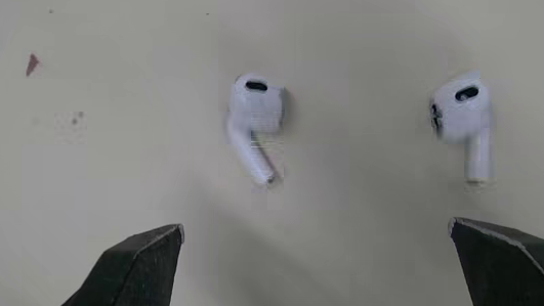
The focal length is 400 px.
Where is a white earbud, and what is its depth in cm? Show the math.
Position in the image: (462, 114)
Edge pixels: (458, 77), (468, 182)
Size in pixels = sqrt((468 - 458)^2 + (182 - 77)^2) = 105 px
Physical size: about 3.5 cm
Distance = focal length * physical size / size in pixels = 400 * 3.5 / 105 = 13.3 cm
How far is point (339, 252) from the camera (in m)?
0.139
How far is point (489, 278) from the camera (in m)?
0.085
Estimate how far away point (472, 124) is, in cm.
12.8
